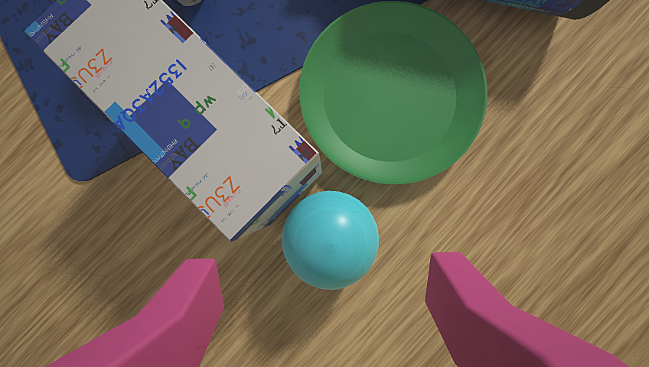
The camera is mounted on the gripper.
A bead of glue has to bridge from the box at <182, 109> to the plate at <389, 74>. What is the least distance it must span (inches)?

0.4

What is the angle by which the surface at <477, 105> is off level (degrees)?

34

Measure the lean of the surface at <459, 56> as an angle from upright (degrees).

58

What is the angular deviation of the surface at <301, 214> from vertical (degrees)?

39

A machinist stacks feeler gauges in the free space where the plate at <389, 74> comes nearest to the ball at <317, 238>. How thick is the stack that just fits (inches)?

0.7

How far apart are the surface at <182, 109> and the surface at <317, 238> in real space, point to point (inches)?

3.8

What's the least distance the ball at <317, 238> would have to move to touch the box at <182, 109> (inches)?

0.2

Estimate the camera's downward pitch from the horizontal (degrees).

87

